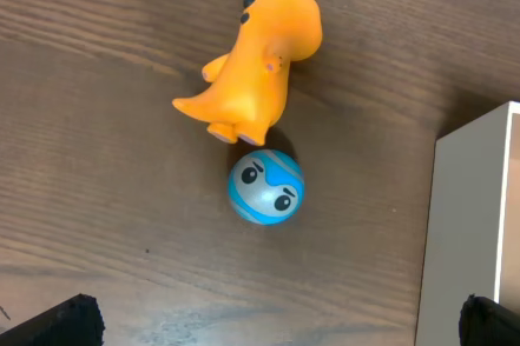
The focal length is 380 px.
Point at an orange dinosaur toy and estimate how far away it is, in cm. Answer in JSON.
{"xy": [241, 104], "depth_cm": 28.2}
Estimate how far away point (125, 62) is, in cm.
33.9
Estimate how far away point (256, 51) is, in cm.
28.7
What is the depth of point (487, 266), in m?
0.246
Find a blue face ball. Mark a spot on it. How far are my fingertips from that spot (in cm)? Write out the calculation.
Where the fingertips would meet: at (272, 317), depth ~ 9.5 cm
Blue face ball: at (267, 183), depth ~ 27.1 cm
Forward = object depth - fingertip depth = 27.1 - 9.5 = 17.6 cm
Right of the fingertips ~ -0.6 cm
Down from the fingertips ~ -3.3 cm
Distance = sqrt(forward**2 + right**2 + down**2) = sqrt(17.6**2 + (-0.6)**2 + (-3.3)**2) = 17.9 cm
